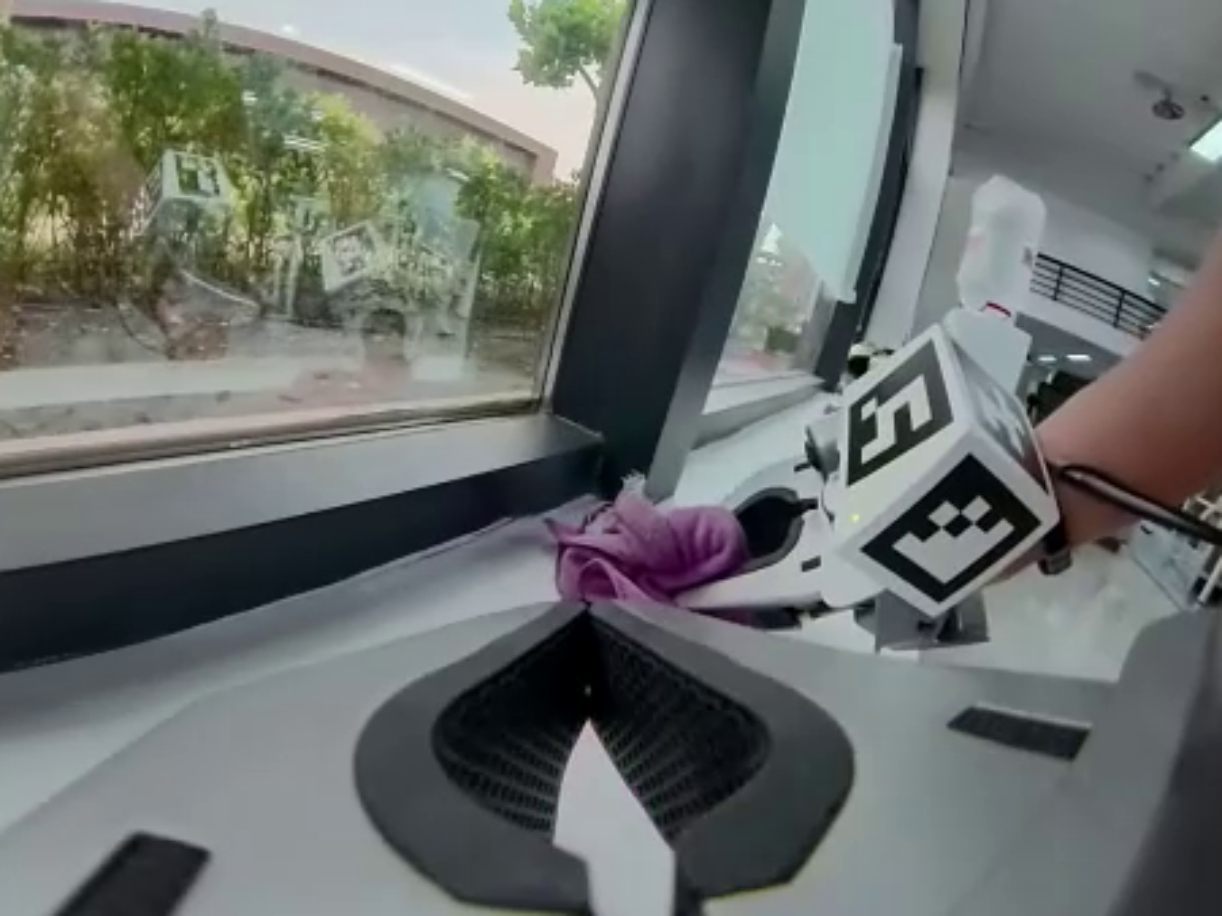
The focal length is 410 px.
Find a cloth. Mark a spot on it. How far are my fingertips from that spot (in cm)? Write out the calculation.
Where the fingertips would meet: at (608, 591), depth: about 11.0 cm
Cloth: at (643, 548), depth: about 21.5 cm
Forward = object depth - fingertip depth = 21.5 - 11.0 = 10.5 cm
Right of the fingertips: about 2.6 cm
Down from the fingertips: about 2.6 cm
Total distance = sqrt(forward^2 + right^2 + down^2) = sqrt(10.5^2 + 2.6^2 + 2.6^2) = 11.1 cm
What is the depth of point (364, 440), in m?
0.237
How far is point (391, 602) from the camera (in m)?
0.188
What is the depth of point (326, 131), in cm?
18.3
